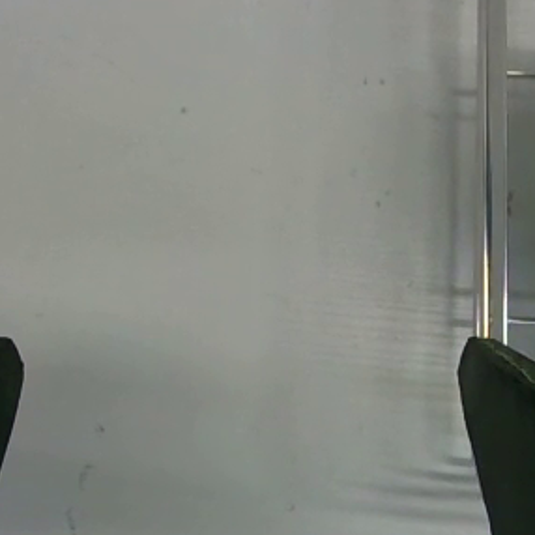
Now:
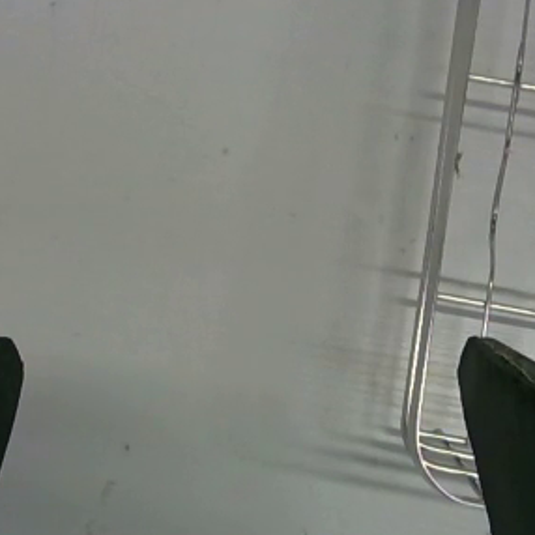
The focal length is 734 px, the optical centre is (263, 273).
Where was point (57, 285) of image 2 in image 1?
[27, 270]
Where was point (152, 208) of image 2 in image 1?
[121, 180]
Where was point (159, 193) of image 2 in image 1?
[127, 163]
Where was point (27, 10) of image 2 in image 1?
out of view
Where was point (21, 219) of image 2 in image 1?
out of view
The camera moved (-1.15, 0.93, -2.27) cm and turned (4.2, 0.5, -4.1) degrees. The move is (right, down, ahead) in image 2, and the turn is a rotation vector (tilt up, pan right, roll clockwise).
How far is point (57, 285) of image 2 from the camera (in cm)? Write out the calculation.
In image 1: (27, 270)
Lens distortion: small
Corrected for the turn = (27, 270) rotated by (-4.2, -0.5, 4.1) degrees = (18, 307)
Parallax in x = 18 - 57 = -39 px
Pixels from centre = 18 - 263 = -245 px
Depth = (focal length · move right - pixels from centre · move ahead) / parallax = (734 · (-1.15) - (-245) · (-2.27)) / (-39) = (-844.1 - 556.15) / (-39) = -1400.25 / (-39) = 35.9 cm
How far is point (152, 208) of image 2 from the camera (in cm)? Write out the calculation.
In image 1: (121, 180)
Lens distortion: small
Corrected for the turn = (121, 180) rotated by (-4.2, -0.5, 4.1) degrees = (120, 224)
Parallax in x = 120 - 152 = -32 px
Pixels from centre = 120 - 263 = -143 px
Depth = (focal length · move right - pixels from centre · move ahead) / parallax = (734 · (-1.15) - (-143) · (-2.27)) / (-32) = (-844.1 - 324.61) / (-32) = -1168.71 / (-32) = 36.5 cm
